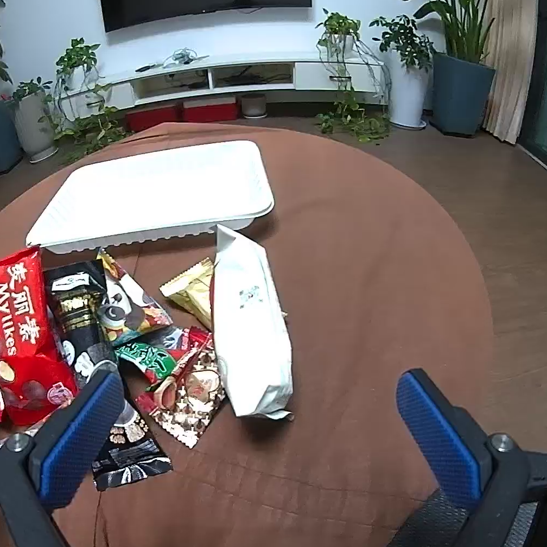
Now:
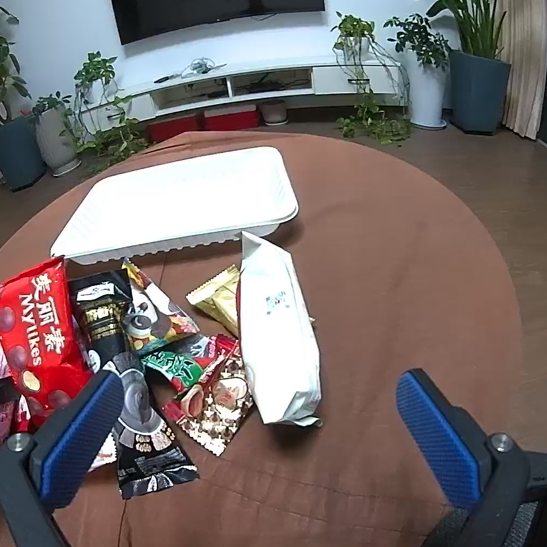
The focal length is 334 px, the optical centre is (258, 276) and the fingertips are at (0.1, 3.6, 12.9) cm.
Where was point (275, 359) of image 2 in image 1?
[248, 353]
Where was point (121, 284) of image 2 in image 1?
[96, 275]
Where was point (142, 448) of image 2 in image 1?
[116, 440]
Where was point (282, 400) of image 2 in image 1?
[256, 394]
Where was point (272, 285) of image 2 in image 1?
[246, 279]
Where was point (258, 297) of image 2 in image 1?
[232, 291]
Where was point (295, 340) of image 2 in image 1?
[268, 334]
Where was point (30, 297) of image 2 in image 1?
[6, 286]
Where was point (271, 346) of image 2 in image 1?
[244, 340]
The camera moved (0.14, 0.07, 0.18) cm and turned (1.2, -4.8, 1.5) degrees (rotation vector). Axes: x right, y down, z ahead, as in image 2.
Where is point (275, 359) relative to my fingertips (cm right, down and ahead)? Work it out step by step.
Match in image 1: (248, 353)
Lens distortion: small
With the camera's turn undone = (248, 353) rotated by (-1.2, 4.8, -1.5) degrees = (278, 360)
Shift in x = 278 - 275 = 3 px, too small to triangulate
Depth: about 19.6 cm
Right of the camera = (x - centre x) * depth / focal length = (275 - 258) * 19.6 / 334 = 1.0 cm
Down from the camera = (y - centre y) * depth / focal length = (359 - 276) * 19.6 / 334 = 4.9 cm
Offset = (right, down, depth) - fingertips = (1.0, 4.9, 19.6) - (0.1, 3.6, 12.9) = (0.9, 1.3, 6.7) cm
Would the fingertips close on that exact spot? no
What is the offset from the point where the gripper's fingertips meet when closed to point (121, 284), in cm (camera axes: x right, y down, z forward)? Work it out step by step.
Match in image 1: (96, 275)
Lens distortion: too large to triangulate
Depth: about 23.6 cm
Right of the camera: about -10.3 cm
Down from the camera: about 0.6 cm
Offset = (right, down, depth) - fingertips = (-10.3, 0.6, 23.6) - (0.1, 3.6, 12.9) = (-10.4, -3.0, 10.7) cm
Would the fingertips close on that exact spot? no
